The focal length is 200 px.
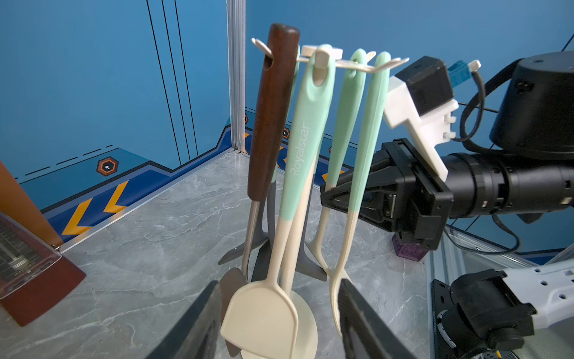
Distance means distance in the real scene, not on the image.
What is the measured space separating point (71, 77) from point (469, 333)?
32.93 inches

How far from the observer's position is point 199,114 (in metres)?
0.679

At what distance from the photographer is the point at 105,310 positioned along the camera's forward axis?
355mm

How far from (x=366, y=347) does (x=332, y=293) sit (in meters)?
0.211

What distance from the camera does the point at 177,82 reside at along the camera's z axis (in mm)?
574

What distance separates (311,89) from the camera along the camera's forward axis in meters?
0.111

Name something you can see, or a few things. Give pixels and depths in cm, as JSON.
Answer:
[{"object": "spatula", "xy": [300, 156], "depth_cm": 13.0}, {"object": "dark wooden-handled utensil", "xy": [273, 108], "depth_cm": 12.7}]

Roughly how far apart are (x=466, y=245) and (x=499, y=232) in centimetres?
8.9

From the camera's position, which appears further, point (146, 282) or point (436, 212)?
point (146, 282)

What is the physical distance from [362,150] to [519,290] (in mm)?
362

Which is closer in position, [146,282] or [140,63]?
[146,282]

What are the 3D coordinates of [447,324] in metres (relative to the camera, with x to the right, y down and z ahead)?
(0.308, 0.256, 0.370)

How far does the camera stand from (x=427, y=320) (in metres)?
0.403

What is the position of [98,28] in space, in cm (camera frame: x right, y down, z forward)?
(-35.9, -27.3, 39.4)

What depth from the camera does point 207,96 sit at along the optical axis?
68.1 cm

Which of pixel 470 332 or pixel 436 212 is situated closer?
pixel 436 212

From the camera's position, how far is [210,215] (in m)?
0.549

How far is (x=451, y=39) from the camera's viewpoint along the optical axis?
0.438 meters
